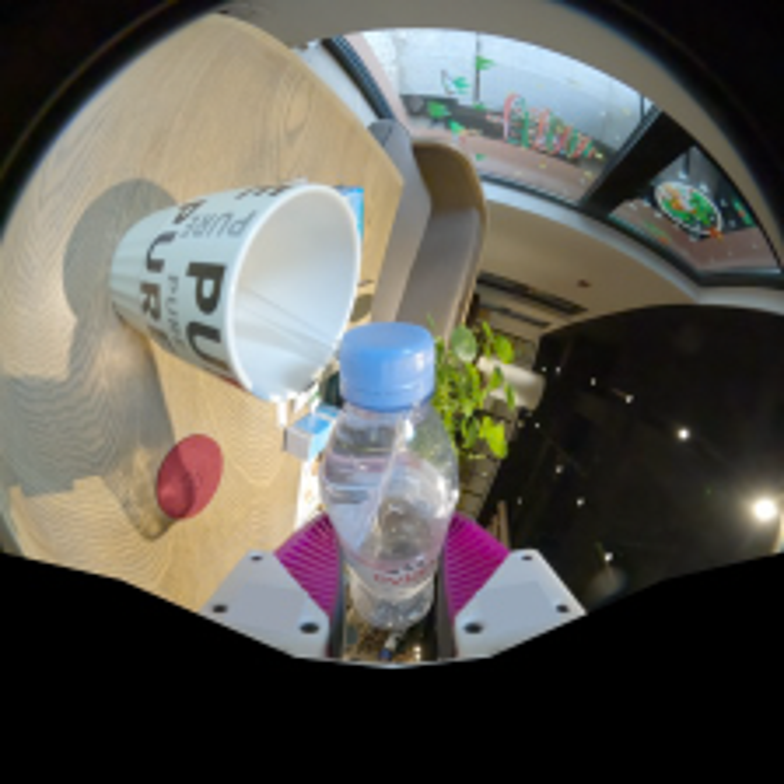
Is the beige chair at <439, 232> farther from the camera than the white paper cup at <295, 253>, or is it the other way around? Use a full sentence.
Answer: Of the beige chair at <439, 232> and the white paper cup at <295, 253>, the one sitting further away is the beige chair.
